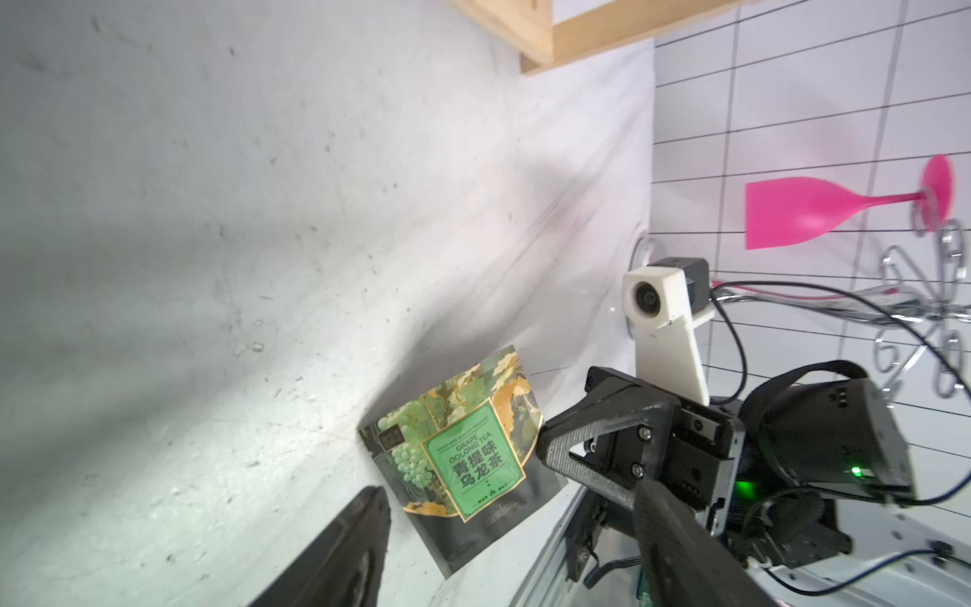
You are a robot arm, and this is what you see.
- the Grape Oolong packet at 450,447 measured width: 73 mm
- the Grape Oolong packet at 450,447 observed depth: 150 mm
